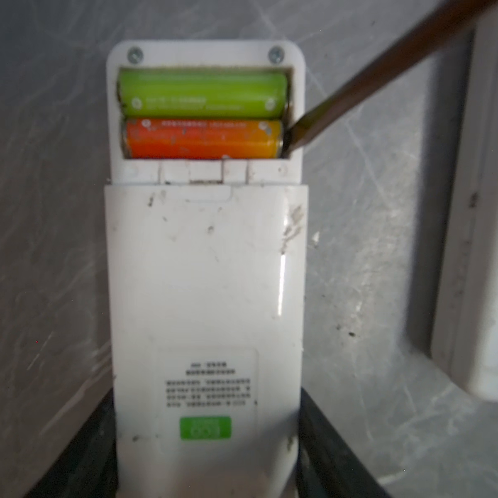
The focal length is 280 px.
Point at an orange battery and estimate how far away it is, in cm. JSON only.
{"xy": [155, 139], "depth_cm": 7.5}
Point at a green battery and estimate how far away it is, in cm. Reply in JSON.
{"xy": [155, 92], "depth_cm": 7.3}
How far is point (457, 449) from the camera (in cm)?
9.6
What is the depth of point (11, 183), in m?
0.10
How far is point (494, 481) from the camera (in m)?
0.10
